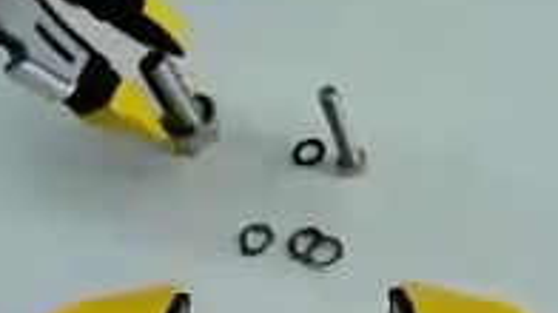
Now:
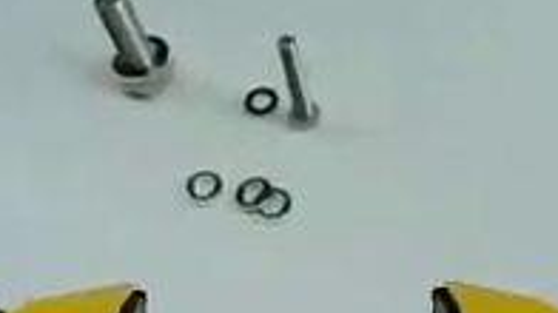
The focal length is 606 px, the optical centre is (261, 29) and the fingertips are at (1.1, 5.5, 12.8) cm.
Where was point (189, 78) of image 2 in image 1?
[236, 133]
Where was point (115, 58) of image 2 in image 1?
[162, 118]
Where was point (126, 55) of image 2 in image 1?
[174, 114]
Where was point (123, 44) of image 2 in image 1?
[170, 103]
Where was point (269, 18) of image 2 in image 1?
[312, 65]
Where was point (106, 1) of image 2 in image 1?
[150, 64]
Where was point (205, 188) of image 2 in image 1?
[257, 240]
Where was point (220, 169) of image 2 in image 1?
[271, 221]
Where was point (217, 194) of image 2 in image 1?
[269, 247]
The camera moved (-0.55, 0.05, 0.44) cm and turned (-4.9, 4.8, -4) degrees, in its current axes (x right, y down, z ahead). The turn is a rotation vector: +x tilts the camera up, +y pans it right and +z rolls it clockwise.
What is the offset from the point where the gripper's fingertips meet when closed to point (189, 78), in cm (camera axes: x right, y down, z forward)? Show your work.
Match in image 1: (236, 133)
Lens distortion: small
Corrected for the turn = (236, 133) rotated by (4.9, -4.8, 4) degrees = (180, 77)
Parallax in x = 180 - 189 = -9 px, too small to triangulate
Estimated depth: about 35.9 cm
Right of the camera = (x - centre x) * depth / focal length = (189 - 261) * 35.9 / 606 = -4.3 cm
Down from the camera = (y - centre y) * depth / focal length = (78 - 29) * 35.9 / 606 = 2.9 cm
Offset = (right, down, depth) - fingertips = (-4.3, 2.9, 35.9) - (1.1, 5.5, 12.8) = (-5.4, -2.6, 23.1) cm
Between the fingers? no
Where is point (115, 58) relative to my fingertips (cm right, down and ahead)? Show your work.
Match in image 1: (162, 118)
Lens distortion: small
Corrected for the turn = (162, 118) rotated by (4.9, -4.8, 4) degrees = (106, 58)
Parallax in x = 106 - 115 = -9 px, too small to triangulate
Estimated depth: about 35.7 cm
Right of the camera: about -8.8 cm
Down from the camera: about 1.7 cm
Offset = (right, down, depth) - fingertips = (-8.8, 1.7, 35.7) - (1.1, 5.5, 12.8) = (-9.9, -3.8, 22.9) cm
Between the fingers? no
